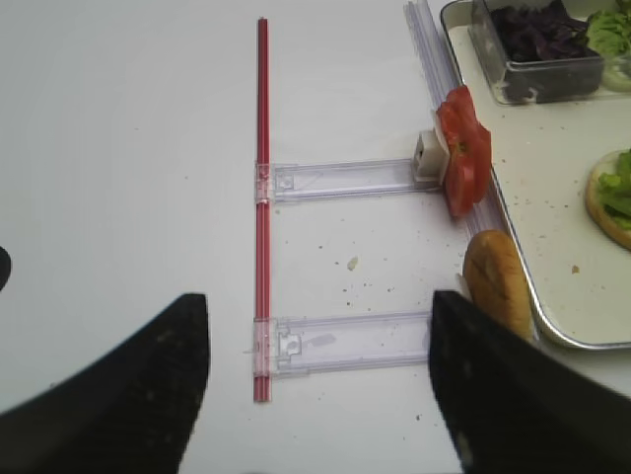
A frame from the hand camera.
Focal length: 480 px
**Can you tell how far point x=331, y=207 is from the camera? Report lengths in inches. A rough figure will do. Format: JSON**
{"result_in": 16}

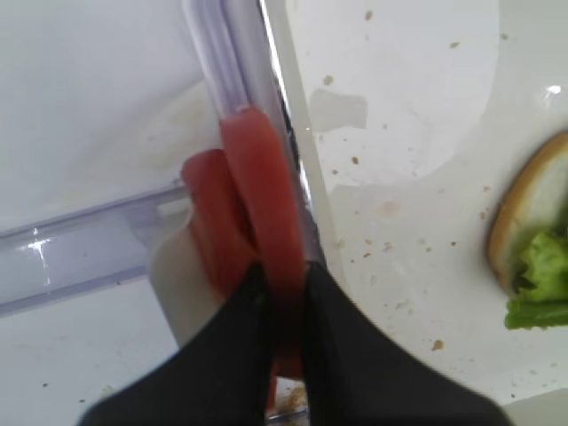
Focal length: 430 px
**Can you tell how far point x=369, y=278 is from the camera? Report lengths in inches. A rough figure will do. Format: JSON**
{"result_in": 8}

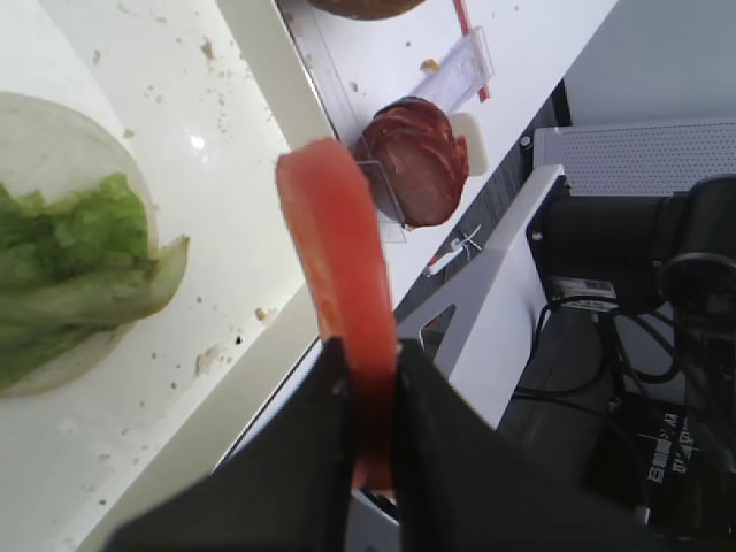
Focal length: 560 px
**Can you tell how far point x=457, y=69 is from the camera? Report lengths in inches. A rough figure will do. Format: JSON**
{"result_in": 15}

